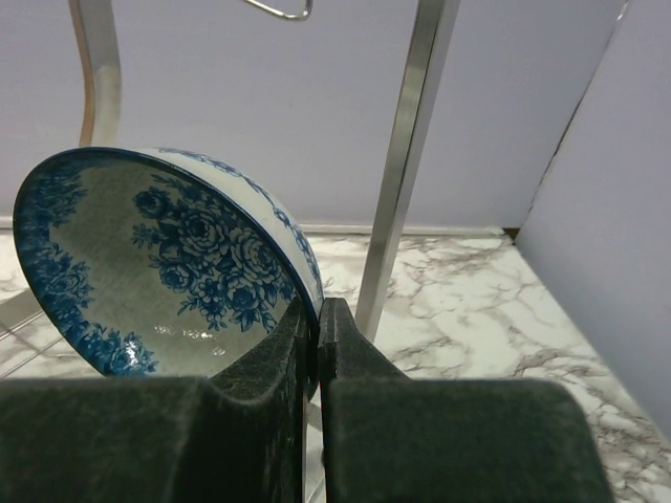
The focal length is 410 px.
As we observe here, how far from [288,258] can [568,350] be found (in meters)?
0.452

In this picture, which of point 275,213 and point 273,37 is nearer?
point 275,213

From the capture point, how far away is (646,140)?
45.5 cm

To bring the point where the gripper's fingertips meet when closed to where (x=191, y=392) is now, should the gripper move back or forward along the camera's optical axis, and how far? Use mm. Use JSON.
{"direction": "back", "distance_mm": 115}

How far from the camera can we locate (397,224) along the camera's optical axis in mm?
194

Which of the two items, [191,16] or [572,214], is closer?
[191,16]

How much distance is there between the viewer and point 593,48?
1.662 feet

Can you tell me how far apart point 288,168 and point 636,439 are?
1.571 feet

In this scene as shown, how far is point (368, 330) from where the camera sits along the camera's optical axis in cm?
23.2

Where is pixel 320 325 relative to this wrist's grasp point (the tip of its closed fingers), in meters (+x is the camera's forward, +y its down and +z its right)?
(-0.036, 0.002, 0.002)

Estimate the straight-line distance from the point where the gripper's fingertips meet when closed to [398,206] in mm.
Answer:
63

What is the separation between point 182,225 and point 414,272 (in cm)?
40.2

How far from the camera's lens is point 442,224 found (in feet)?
2.123

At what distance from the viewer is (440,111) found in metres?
0.532

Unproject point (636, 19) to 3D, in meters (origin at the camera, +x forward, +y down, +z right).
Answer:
(0.467, -0.268, 0.342)

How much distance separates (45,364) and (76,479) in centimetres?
42.3

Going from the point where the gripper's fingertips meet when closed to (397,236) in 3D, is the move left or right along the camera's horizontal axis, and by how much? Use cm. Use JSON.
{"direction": "right", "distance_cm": 3.6}

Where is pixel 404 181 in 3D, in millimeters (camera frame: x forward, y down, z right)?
(175, -30, 28)

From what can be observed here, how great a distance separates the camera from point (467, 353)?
0.441 m

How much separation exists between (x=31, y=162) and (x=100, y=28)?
35.0 centimetres

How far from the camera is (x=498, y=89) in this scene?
1.718ft

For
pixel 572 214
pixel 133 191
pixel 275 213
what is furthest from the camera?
pixel 572 214

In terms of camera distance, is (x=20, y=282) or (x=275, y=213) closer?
(x=275, y=213)

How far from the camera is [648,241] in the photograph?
449 millimetres

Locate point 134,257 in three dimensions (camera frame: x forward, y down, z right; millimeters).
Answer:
(176, 2, -87)

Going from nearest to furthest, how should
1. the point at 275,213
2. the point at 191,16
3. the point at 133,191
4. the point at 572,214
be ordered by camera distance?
the point at 275,213 < the point at 133,191 < the point at 191,16 < the point at 572,214

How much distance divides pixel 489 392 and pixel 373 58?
50.3cm
